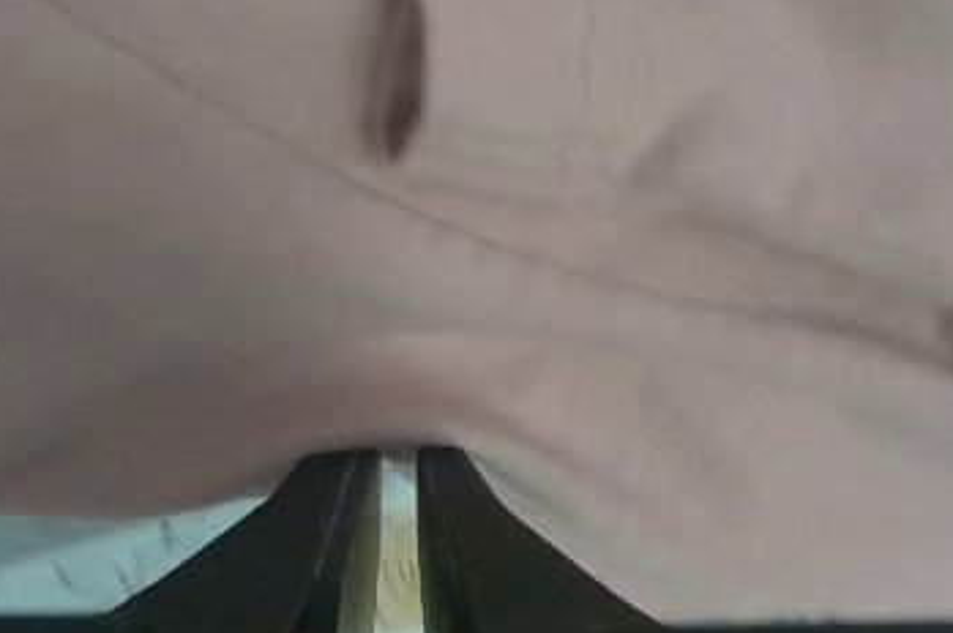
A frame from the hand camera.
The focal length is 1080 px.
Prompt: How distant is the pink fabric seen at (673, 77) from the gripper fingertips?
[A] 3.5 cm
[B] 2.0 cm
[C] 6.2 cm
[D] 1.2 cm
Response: C

